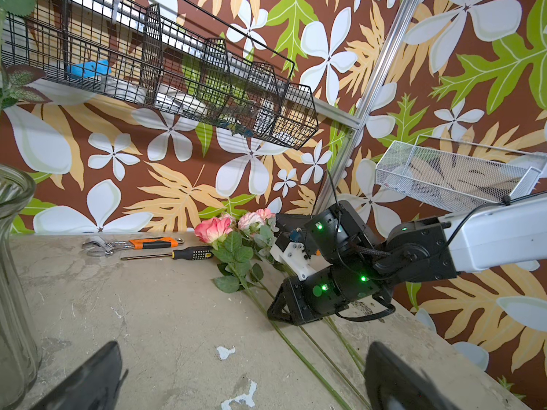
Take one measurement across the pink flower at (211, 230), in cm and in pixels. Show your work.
Actual size: about 8.3 cm
Edge pixels: (195, 234), (230, 226)
Size in the image = sqrt((230 - 195)^2 + (234 - 226)^2) = 36 px
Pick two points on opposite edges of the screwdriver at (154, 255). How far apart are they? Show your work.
Actual size: about 18.3 cm
Edge pixels: (121, 258), (211, 252)
Size in the image = sqrt((211 - 121)^2 + (258 - 252)^2) = 90 px
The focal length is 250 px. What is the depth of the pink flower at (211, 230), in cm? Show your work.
Depth = focal length * actual size / size in the image = 250 * 8.3 / 36 = 57.6 cm
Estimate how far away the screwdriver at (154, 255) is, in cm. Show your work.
Depth = focal length * actual size / size in the image = 250 * 18.3 / 90 = 50.8 cm
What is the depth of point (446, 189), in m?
0.567
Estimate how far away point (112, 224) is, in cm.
57.1
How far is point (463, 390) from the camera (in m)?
0.465
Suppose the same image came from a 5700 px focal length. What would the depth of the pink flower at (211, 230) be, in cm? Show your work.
Depth = focal length * actual size / size in the image = 5700 * 8.3 / 36 = 1314.2 cm
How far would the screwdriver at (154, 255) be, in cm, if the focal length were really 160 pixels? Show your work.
Depth = focal length * actual size / size in the image = 160 * 18.3 / 90 = 32.5 cm
